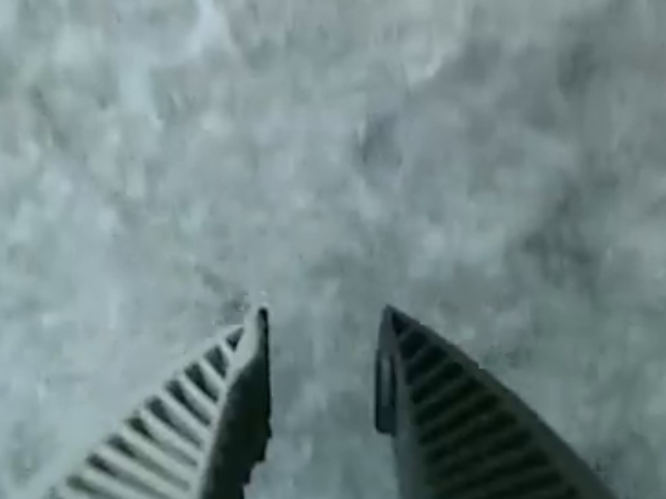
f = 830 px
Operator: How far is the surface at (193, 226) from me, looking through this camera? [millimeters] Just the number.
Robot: 156
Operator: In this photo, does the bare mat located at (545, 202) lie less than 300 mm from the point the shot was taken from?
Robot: yes
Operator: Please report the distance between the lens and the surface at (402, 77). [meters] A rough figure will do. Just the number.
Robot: 0.16
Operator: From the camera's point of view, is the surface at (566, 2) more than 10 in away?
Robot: no
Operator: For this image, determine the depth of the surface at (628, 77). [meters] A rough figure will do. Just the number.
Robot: 0.15
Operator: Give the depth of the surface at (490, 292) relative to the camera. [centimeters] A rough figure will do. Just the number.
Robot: 15
